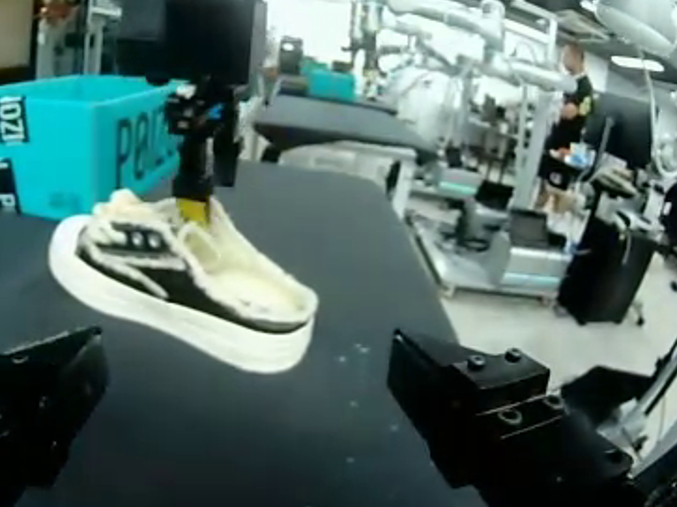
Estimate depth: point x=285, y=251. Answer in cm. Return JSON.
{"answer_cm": 47.6}

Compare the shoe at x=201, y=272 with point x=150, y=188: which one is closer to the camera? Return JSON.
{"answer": "shoe at x=201, y=272"}

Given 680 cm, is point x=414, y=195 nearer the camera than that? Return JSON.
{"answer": true}

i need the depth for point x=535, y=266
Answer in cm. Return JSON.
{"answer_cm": 194.2}

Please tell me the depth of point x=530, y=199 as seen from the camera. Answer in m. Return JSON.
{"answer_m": 2.153}

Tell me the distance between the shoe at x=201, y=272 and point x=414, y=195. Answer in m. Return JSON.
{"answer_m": 3.227}

